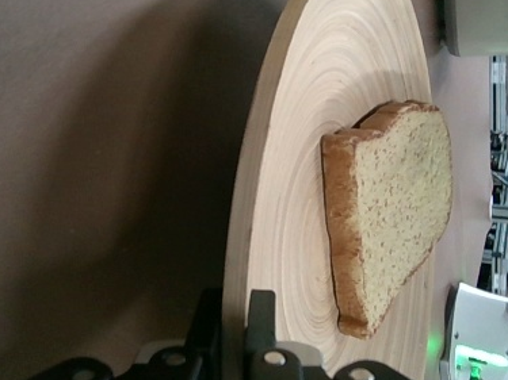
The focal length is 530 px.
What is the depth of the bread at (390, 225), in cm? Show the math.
True size ≈ 10.9 cm
Edge pixels: (382, 106), (395, 295)
Apparent size = √((395 − 382)² + (295 − 106)²) = 189 px
Depth = focal length × true size ÷ apparent size = 530 × 10.9 ÷ 189 = 30.6 cm
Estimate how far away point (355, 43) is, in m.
0.27
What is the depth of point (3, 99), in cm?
14.5
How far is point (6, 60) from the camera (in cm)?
14.5
